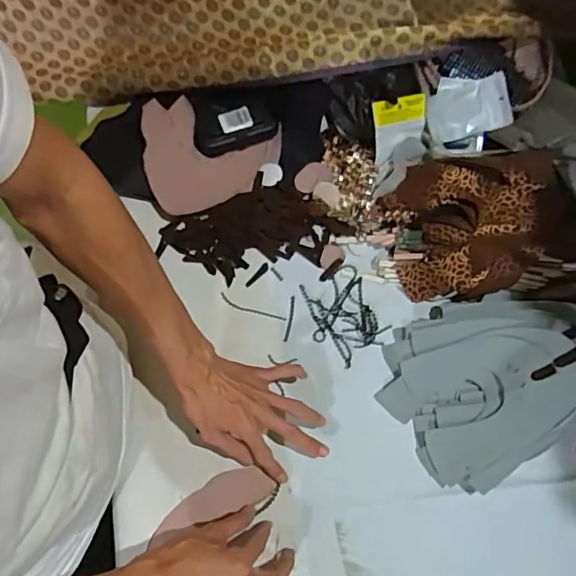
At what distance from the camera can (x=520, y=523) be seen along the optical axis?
1.964 ft

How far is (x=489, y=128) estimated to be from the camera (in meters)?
0.696

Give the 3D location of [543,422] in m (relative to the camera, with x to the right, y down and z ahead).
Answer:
(0.284, 0.151, 0.571)

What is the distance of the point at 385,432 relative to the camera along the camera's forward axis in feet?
2.051

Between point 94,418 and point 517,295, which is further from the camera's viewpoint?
point 517,295

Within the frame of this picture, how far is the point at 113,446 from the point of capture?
0.489 m

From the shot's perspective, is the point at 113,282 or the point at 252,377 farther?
the point at 252,377

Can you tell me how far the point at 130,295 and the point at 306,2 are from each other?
0.522m

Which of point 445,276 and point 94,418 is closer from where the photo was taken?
point 94,418

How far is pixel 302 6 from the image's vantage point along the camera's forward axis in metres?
0.743

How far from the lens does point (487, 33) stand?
27.51 inches

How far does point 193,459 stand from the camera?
1.957ft

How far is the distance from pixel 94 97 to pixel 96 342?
0.388m

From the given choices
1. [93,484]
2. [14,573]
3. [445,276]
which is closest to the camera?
[14,573]

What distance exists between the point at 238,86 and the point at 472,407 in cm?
51.7

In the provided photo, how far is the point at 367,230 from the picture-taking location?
27.25 inches

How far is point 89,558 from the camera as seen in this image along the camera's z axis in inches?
21.22

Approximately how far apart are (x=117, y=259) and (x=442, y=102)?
0.511 m

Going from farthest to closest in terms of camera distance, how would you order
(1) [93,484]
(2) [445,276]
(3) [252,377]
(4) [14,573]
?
(2) [445,276], (3) [252,377], (1) [93,484], (4) [14,573]

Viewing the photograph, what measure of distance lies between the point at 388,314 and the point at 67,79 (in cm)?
52.9

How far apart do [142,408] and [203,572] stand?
0.670 ft

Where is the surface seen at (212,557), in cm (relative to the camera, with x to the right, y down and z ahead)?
(-7.4, 26.6, 48.3)

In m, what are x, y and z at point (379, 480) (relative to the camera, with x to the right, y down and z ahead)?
(0.110, 0.234, 0.607)
